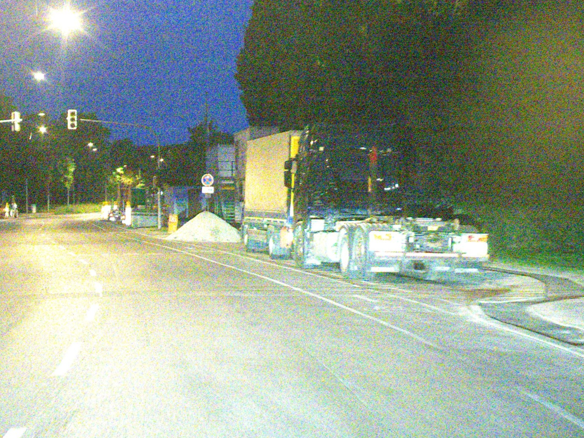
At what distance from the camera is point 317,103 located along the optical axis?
65.3 metres

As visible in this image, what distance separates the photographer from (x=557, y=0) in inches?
1541

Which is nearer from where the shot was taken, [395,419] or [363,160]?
[395,419]

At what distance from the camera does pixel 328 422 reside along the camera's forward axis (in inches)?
388

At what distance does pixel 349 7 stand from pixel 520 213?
22.1 m

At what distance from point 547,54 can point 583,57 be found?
1.48 m

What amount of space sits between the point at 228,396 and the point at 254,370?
1784mm

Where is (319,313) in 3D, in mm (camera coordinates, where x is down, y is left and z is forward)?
(1425, -411, 20572)

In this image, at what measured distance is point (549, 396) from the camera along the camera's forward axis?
455 inches

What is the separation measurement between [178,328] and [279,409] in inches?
297

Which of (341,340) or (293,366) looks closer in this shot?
(293,366)

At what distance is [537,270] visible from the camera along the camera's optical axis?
3255cm

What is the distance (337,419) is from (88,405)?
6.82ft

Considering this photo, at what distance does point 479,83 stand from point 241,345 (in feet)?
116

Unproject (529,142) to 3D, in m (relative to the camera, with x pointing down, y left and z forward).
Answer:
(-2.01, -6.22, 35.77)

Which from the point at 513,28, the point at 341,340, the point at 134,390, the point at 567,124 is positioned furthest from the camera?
the point at 513,28

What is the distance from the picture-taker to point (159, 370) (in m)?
13.1

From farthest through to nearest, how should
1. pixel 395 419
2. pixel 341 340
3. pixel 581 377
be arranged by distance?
pixel 341 340 → pixel 581 377 → pixel 395 419

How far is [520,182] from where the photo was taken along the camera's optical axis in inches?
1457

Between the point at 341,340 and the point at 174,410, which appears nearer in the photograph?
the point at 174,410

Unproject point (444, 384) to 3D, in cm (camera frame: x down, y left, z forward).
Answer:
(148, -137, 1223)

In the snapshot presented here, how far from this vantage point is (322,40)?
66.0 metres

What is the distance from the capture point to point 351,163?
34225 millimetres
